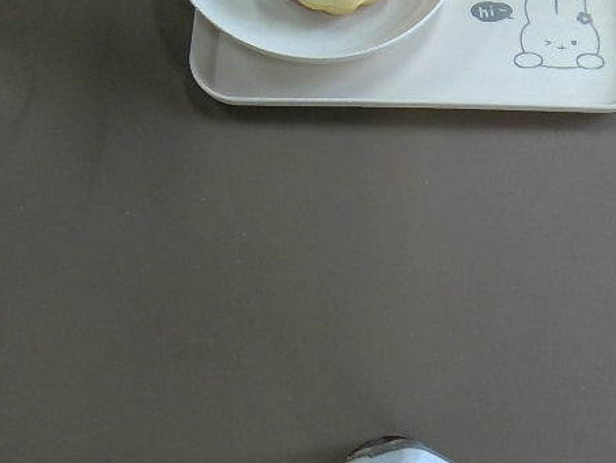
**how far away is the surface at column 117, row 432 from the camera in this shot
[A] 18 cm
[B] 162 cm
[C] 37 cm
[D] 78 cm**
C

**The surface at column 511, row 12 and the surface at column 482, row 337: distance?
[A] 120 cm
[B] 23 cm
[C] 69 cm
[D] 39 cm**
B

**Estimate how far from the lens the surface at column 482, row 337 is.
[A] 37 cm
[B] 76 cm**
A

**camera to the surface at column 397, row 409 distance pls
[A] 36 cm
[B] 18 cm**
A

**For this image, determine the depth of the surface at column 46, row 311.
[A] 40 cm
[B] 87 cm**
A

**How far is the surface at column 511, row 12 from me, looking through this camera?
[A] 43 cm
[B] 24 cm
[C] 13 cm
[D] 7 cm**
A

**Work out which of the surface at column 477, row 45 and the surface at column 139, row 441 is closer to the camera.
[A] the surface at column 139, row 441
[B] the surface at column 477, row 45**
A

